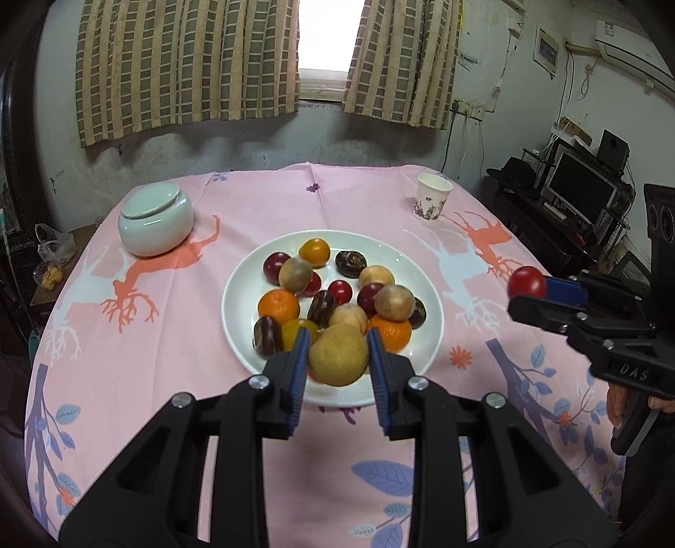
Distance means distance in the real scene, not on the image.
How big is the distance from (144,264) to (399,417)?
412 mm

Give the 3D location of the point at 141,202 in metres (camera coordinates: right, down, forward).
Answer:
(-0.297, -0.099, 0.303)

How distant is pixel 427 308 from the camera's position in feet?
0.999

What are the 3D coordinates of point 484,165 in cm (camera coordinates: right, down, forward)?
(82.3, -57.3, 119.9)

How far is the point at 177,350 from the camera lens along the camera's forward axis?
0.237 m

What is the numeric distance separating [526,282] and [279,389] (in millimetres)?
147

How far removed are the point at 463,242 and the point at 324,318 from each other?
1.083 ft

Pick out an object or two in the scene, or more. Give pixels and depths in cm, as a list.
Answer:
- pale green lidded jar [155, 221]: 30.8 cm
- paper cup [433, 197]: 44.9 cm
- tan round fruit [338, 359]: 10.1 cm
- white plate [426, 291]: 31.9 cm

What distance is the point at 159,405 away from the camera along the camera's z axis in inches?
7.36

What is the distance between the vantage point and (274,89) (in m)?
0.691

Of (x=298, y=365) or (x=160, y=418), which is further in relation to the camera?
(x=298, y=365)

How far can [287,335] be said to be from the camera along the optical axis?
0.237m

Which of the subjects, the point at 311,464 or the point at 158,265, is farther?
the point at 158,265

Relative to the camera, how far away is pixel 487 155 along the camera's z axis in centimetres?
116.4

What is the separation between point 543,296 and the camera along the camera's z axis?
125mm

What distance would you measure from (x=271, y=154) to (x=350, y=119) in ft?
1.160

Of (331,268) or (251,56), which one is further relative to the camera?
(251,56)

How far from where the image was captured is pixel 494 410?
59 millimetres
